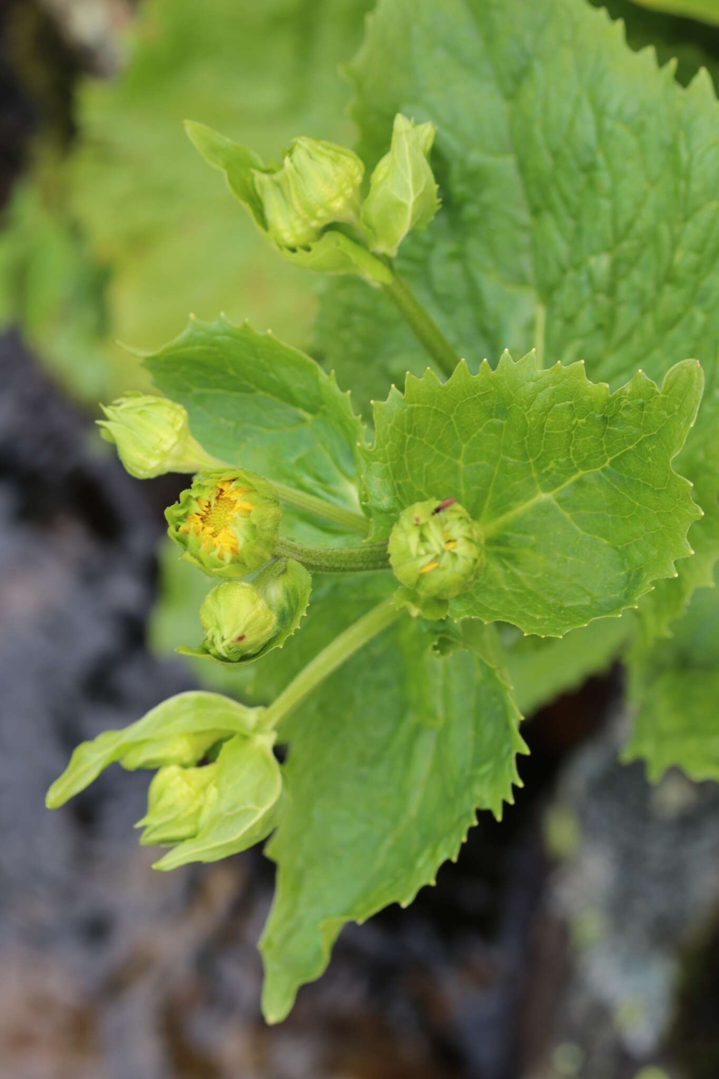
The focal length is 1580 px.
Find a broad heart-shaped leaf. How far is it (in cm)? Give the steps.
Pixel: (380, 791)
Edge pixels: (263, 1008), (483, 629)
Apparent span = sqrt((483 - 263)^2 + (1008 - 629)^2) = 438 px
Actual span: about 6.7 cm
Distance from the camera = focal length * actual span / apparent span = 1580 * 6.7 / 438 = 24.2 cm
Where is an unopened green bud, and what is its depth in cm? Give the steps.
Pixel: (401, 188)
Edge pixels: (383, 254), (419, 124)
Apparent span = sqrt((419 - 383)^2 + (254 - 124)^2) = 135 px
Actual span: about 1.8 cm
Distance from the camera = focal length * actual span / apparent span = 1580 * 1.8 / 135 = 21.1 cm
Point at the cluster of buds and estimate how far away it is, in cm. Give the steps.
Pixel: (333, 197)
Edge pixels: (204, 156), (434, 211)
Apparent span = sqrt((434 - 204)^2 + (211 - 156)^2) = 236 px
Actual span: about 3.3 cm
Distance from the camera = focal length * actual span / apparent span = 1580 * 3.3 / 236 = 22.1 cm
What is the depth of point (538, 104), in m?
0.24
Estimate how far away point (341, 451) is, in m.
0.23
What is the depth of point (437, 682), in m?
0.24
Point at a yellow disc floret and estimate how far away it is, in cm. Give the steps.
Pixel: (226, 522)
Edge pixels: (169, 528), (279, 516)
Apparent span = sqrt((279 - 169)^2 + (528 - 516)^2) = 111 px
Actual span: about 1.4 cm
Distance from the camera = focal length * actual span / apparent span = 1580 * 1.4 / 111 = 19.9 cm
